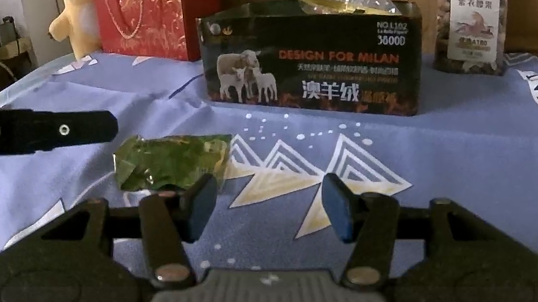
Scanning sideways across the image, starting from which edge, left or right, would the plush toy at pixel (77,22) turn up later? Right.
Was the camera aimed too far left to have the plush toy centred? No.
